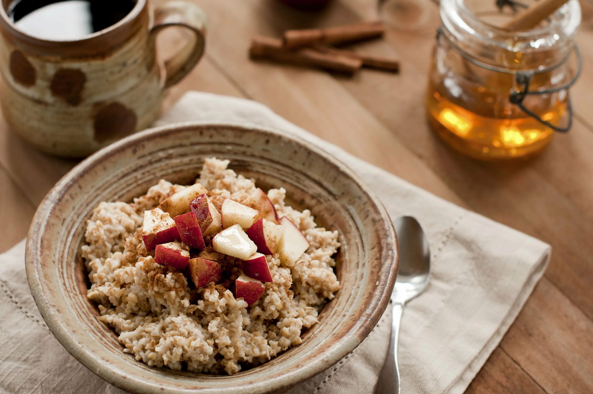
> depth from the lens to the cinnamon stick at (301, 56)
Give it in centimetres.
52.3 centimetres
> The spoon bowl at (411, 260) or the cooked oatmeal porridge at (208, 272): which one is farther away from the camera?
the spoon bowl
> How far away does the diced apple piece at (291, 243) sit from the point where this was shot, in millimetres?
363 millimetres
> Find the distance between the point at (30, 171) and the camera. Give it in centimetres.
44.8 centimetres
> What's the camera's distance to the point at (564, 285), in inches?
16.5 inches
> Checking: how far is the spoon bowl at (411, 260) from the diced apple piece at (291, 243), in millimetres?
75 millimetres
